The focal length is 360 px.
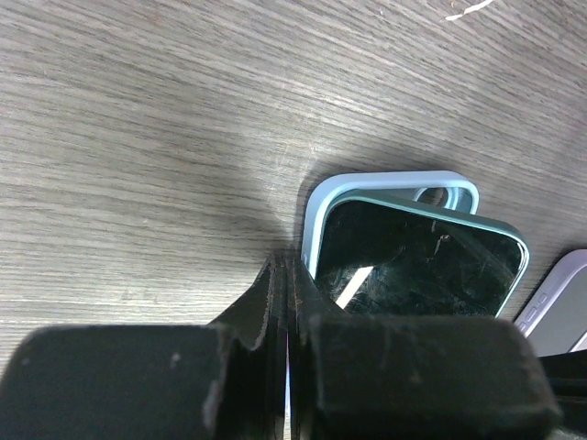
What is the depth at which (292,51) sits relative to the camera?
110mm

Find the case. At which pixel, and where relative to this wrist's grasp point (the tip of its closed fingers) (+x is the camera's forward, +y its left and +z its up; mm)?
(367,182), offset (-14, -31, 33)

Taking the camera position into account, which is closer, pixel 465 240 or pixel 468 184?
pixel 465 240

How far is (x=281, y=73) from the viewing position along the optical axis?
11.3 centimetres

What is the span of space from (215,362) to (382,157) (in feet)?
0.405

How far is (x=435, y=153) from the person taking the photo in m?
0.150

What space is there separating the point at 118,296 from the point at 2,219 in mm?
45

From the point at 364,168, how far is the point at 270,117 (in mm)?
44

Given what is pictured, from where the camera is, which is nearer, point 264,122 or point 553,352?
point 264,122

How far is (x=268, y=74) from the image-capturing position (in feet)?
0.366

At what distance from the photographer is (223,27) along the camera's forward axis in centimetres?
10.1

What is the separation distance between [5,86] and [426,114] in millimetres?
134

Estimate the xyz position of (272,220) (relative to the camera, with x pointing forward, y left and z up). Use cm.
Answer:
(14.0, 0.8, 0.1)

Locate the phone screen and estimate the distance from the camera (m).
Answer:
[413,266], 0.137 m

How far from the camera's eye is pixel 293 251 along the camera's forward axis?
0.152m

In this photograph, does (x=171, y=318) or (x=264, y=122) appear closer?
(x=264, y=122)

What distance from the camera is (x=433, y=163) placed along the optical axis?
152mm

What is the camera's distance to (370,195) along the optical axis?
0.431 ft

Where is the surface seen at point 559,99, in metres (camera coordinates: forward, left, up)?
(0.157, -0.117, 0.054)
